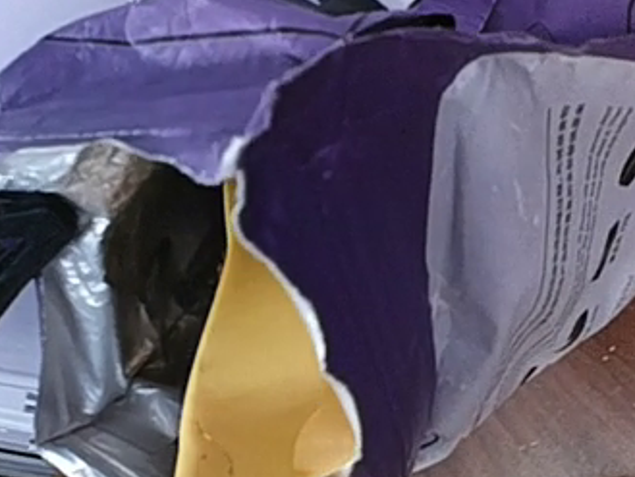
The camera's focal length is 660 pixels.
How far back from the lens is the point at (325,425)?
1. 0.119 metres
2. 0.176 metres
1. 0.119 metres
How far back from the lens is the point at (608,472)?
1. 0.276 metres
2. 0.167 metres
1. 0.276 metres
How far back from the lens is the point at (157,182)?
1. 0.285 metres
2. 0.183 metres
2. 0.183 metres
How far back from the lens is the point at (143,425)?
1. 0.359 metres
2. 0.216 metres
2. 0.216 metres
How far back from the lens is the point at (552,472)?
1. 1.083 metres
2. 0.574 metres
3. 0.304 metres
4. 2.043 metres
3. 0.304 metres
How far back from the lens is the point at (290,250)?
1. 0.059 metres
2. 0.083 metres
2. 0.083 metres
